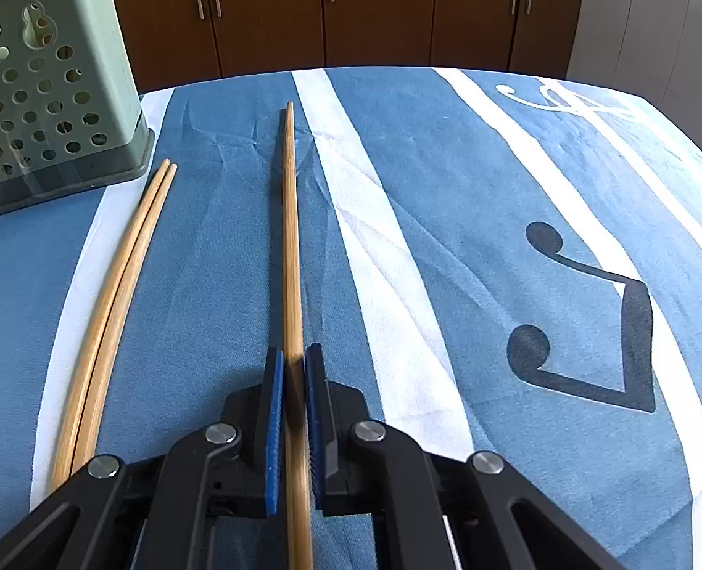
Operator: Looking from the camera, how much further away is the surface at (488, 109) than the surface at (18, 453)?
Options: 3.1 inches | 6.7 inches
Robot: 6.7 inches
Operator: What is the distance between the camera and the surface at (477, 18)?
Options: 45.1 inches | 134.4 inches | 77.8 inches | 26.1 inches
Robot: 45.1 inches
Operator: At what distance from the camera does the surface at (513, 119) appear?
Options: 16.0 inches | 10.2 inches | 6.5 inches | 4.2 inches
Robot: 10.2 inches
